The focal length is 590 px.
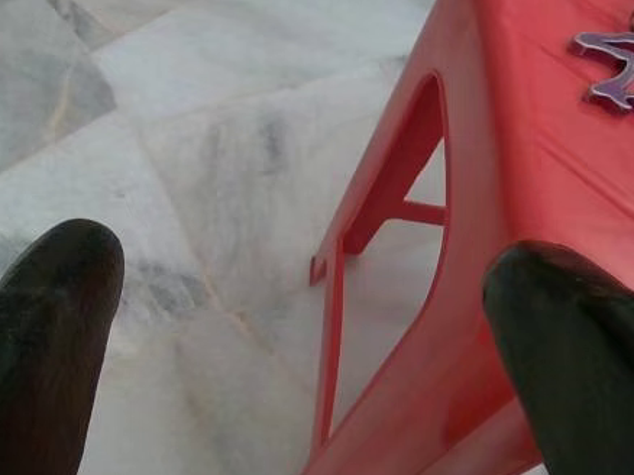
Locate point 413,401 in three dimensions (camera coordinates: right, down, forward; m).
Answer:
(0.044, 0.076, 0.273)

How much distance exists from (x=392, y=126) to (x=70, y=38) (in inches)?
26.12

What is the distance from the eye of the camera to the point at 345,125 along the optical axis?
841 mm

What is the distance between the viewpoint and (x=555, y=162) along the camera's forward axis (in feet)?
0.72

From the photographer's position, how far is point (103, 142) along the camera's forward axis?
77.1cm

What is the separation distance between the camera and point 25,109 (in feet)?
2.58

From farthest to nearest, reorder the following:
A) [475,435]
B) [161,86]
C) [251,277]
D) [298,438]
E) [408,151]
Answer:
[161,86] > [251,277] > [298,438] > [408,151] > [475,435]

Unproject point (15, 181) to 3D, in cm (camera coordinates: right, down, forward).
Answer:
(-38.6, -7.1, 71.8)

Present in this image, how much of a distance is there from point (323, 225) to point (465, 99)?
477 mm

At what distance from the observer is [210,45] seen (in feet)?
2.95

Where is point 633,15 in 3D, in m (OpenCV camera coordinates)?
(0.139, -0.098, 0.270)

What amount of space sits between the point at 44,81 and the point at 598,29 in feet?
2.52

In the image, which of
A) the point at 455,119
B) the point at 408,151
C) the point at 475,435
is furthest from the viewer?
the point at 408,151

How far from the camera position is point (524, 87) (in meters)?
0.24

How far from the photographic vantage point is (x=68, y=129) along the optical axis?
0.78 metres

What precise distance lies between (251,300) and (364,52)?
472mm

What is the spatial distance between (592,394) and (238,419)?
1.821 feet

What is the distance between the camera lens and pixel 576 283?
83 mm

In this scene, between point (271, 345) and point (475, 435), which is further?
point (271, 345)

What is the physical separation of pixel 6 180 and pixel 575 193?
705mm

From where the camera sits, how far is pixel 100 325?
0.09 metres

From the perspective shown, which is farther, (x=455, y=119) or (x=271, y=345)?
(x=271, y=345)

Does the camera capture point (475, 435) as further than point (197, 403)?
No
